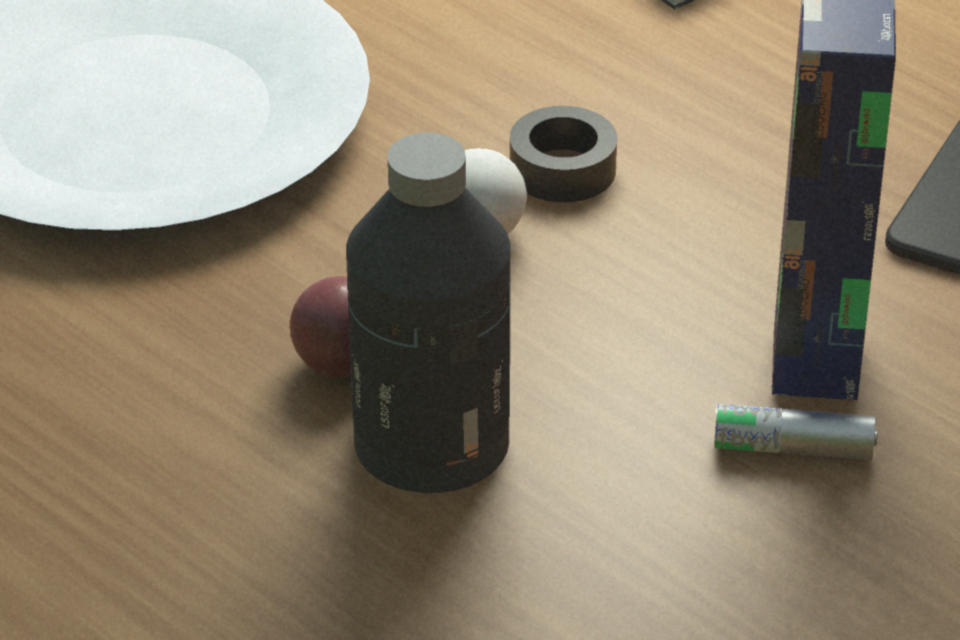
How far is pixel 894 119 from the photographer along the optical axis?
134.1 centimetres

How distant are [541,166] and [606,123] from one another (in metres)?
0.045

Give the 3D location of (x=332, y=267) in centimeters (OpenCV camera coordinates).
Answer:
(-6.6, -2.3, 125.6)

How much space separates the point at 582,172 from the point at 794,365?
16.1 centimetres

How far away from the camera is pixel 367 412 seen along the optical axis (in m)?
1.131

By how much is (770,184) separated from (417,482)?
26.1cm

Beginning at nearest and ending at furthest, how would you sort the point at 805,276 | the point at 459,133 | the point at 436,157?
1. the point at 436,157
2. the point at 805,276
3. the point at 459,133

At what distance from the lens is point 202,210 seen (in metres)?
1.258

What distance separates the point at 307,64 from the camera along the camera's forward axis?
135.7 cm

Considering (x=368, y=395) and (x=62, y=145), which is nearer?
(x=368, y=395)

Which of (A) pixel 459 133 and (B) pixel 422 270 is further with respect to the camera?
(A) pixel 459 133

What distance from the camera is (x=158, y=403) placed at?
3.892 feet

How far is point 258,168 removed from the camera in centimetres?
129.4

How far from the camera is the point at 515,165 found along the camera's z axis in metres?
1.296

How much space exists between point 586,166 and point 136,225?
8.10 inches

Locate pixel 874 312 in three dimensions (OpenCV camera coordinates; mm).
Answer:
(173, -3, 1231)

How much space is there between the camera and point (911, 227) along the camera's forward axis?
1264 mm
